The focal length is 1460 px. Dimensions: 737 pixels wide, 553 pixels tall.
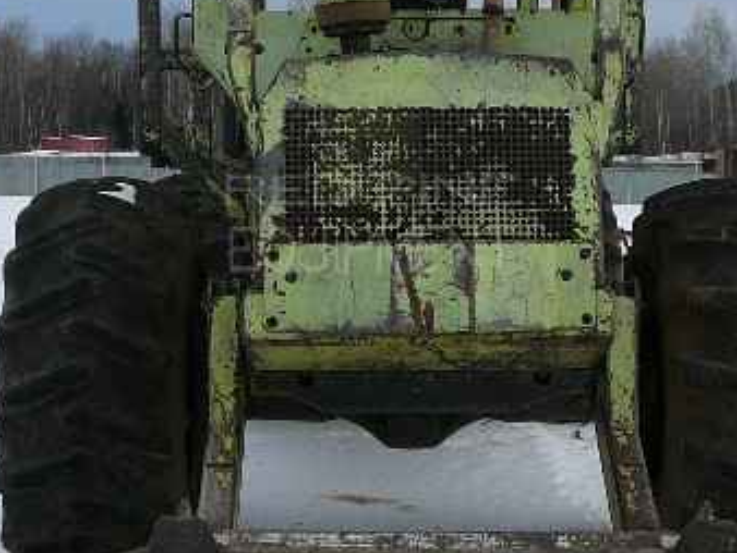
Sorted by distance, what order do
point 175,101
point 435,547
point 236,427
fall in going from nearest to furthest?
point 435,547 < point 236,427 < point 175,101

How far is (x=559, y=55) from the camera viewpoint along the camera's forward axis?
16.8ft

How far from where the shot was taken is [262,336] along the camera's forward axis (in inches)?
162

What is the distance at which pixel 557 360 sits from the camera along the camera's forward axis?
424cm

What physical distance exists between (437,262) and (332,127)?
50 cm

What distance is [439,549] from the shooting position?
366cm

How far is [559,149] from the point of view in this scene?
13.8 feet

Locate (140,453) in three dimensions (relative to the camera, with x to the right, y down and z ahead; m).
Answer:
(-0.71, 0.55, 4.52)

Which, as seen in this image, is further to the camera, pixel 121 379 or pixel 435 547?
pixel 121 379

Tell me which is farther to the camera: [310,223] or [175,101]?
[175,101]

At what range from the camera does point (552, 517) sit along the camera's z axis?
6248 millimetres

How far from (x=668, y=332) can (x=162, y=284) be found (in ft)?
5.29

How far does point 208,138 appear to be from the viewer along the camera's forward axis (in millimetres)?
5880

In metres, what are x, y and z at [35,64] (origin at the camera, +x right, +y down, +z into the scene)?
(-18.06, -11.55, 79.01)

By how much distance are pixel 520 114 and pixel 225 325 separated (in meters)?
1.09

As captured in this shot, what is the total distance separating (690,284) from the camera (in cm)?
446

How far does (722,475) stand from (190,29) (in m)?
2.56

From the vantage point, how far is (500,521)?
6198 mm

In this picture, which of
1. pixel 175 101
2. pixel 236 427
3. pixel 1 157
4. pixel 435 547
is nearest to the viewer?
pixel 435 547

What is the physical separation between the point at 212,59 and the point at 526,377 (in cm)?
156

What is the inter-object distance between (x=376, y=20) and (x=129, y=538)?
1.76 metres

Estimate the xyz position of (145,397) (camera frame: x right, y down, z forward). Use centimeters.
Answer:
(-70, 38, 456)

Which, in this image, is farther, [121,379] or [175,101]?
[175,101]
